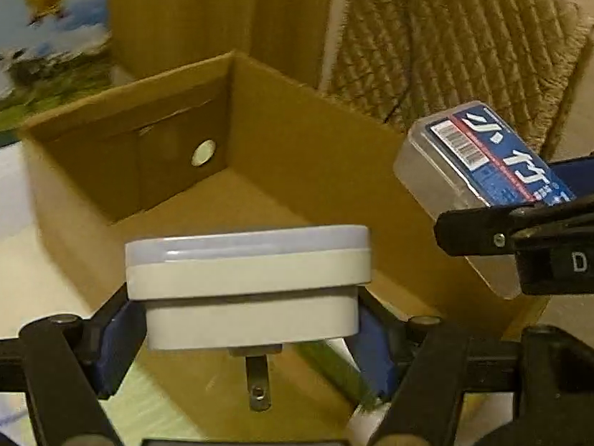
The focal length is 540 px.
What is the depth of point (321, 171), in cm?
47.5
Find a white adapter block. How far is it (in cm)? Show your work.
Position in the image: (284, 284)
Opposite edges: (246, 231), (254, 346)
Size in the image = sqrt((254 - 246)^2 + (346 - 231)^2) = 115 px
Physical size ≈ 2.9 cm
Depth = focal length * physical size / size in the image = 540 * 2.9 / 115 = 13.6 cm
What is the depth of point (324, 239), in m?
0.126
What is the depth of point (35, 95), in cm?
57.7
